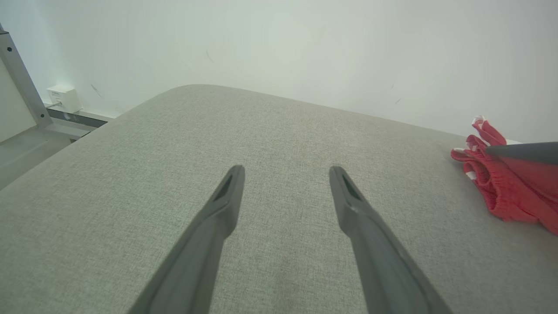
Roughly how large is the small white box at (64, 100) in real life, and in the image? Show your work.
Physical size: about 10.8 cm
Edges: (59, 85), (69, 112)
Size in the image = sqrt((69 - 59)^2 + (112 - 85)^2) = 29 px
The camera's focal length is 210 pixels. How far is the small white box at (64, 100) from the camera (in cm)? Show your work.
Distance from the camera = focal length * physical size / size in the image = 210 * 10.8 / 29 = 78.2 cm
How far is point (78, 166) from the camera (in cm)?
24.3
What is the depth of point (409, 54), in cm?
54.4
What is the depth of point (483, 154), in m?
0.271
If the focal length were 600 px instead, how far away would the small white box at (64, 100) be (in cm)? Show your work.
Distance from the camera = focal length * physical size / size in the image = 600 * 10.8 / 29 = 223.4 cm
